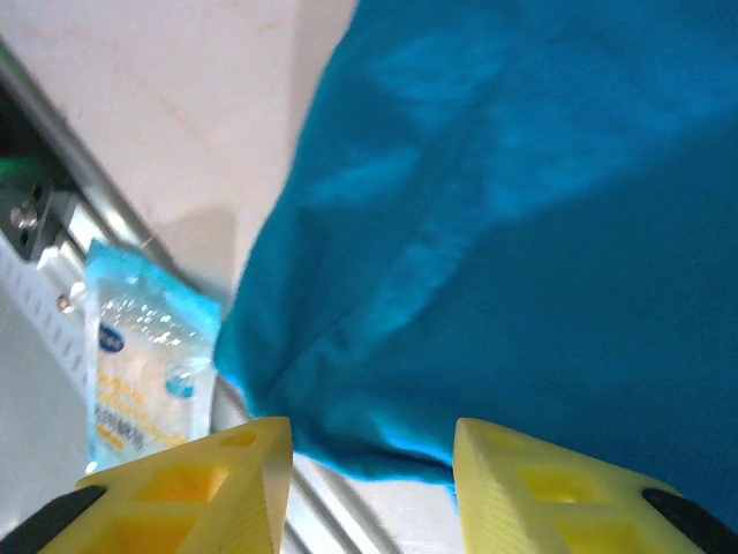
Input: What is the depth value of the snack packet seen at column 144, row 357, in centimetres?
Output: Approx. 21.3 cm
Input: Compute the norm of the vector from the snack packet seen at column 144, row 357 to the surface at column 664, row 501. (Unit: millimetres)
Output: Approx. 210 mm
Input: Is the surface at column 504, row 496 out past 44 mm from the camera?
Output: Yes
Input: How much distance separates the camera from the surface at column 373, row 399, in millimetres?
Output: Approx. 129 mm
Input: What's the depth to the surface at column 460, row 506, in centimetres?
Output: Approx. 8.9 cm
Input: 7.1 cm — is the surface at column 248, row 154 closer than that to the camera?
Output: No
